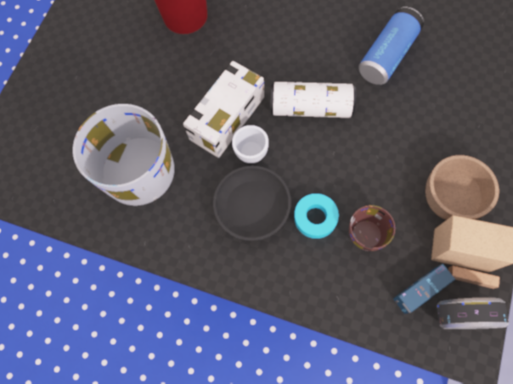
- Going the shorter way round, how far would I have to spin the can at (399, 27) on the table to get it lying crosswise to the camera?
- 56°
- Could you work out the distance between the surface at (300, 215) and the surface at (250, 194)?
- 88 millimetres
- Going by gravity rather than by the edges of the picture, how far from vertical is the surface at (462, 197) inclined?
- 90°
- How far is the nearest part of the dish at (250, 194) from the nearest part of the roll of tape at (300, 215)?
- 8 millimetres
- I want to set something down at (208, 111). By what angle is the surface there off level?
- 0°
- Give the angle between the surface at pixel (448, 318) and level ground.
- 64°
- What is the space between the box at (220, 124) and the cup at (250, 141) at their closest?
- 11 millimetres
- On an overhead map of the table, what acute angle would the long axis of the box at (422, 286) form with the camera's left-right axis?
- 34°
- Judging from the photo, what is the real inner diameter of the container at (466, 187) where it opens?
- 88 millimetres
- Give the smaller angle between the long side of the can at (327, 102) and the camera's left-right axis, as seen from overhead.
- 3°
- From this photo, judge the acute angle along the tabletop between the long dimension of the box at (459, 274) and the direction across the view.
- 15°
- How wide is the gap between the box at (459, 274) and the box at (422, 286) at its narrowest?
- 5 millimetres
